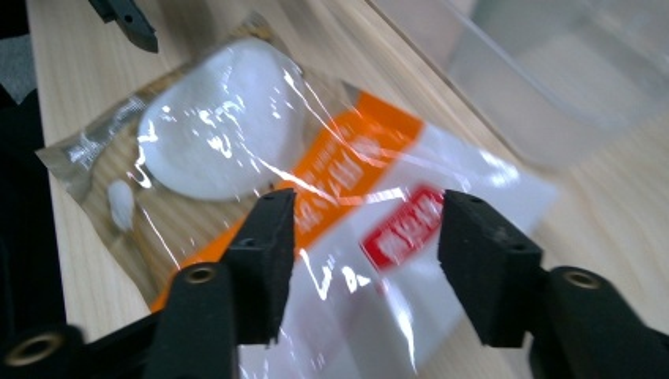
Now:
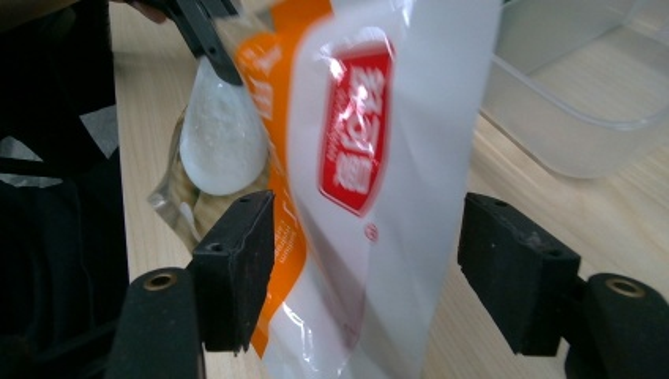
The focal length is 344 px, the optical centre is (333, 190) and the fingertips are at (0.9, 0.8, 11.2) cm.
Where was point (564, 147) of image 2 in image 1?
[539, 136]
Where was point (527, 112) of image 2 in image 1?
[507, 97]
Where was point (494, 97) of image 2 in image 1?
[472, 74]
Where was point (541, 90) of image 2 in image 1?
[527, 75]
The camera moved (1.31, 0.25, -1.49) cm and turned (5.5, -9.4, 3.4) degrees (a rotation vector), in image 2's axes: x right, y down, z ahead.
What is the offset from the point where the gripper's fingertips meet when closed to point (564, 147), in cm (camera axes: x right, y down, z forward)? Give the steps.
Same point in image 1: (539, 136)
Lens distortion: small
Without the rotation = (539, 136) rotated by (-5.5, 9.4, -3.4) degrees = (618, 150)
Shift in x = 618 - 564 = 54 px
Pixels from centre = 618 - 333 = 285 px
Depth = (focal length × move right - pixels from centre × move ahead) / shift = (344 × 1.31 - 285 × (-1.49)) / 54 = (450.64 - (-424.65)) / 54 = 875.29 / 54 = 16.2 cm
Right of the camera = (x - centre x) × depth / focal length = (564 - 333) × 16.2 / 344 = 10.9 cm
Down from the camera = (y - centre y) × depth / focal length = (147 - 190) × 16.2 / 344 = -2.0 cm
From the fingertips = (right, down, depth) - fingertips = (10.9, -2.0, 16.2) - (0.9, 0.8, 11.2) = (10.0, -2.8, 5.0) cm
Would the fingertips close on that exact spot? no
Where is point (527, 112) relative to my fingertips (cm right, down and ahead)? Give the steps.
Same point in image 1: (507, 97)
Lens distortion: small
Without the rotation = (507, 97) rotated by (-5.5, 9.4, -3.4) degrees = (574, 111)
Shift in x = 574 - 527 = 47 px
Pixels from centre = 574 - 333 = 241 px
Depth = (focal length × move right - pixels from centre × move ahead) / shift = (344 × 1.31 - 241 × (-1.49)) / 47 = (450.64 - (-359.09)) / 47 = 809.73 / 47 = 17.2 cm
Right of the camera = (x - centre x) × depth / focal length = (527 - 333) × 17.2 / 344 = 9.7 cm
Down from the camera = (y - centre y) × depth / focal length = (112 - 190) × 17.2 / 344 = -3.9 cm
From the fingertips = (right, down, depth) - fingertips = (9.7, -3.9, 17.2) - (0.9, 0.8, 11.2) = (8.8, -4.7, 6.0) cm
Would the fingertips close on that exact spot? no
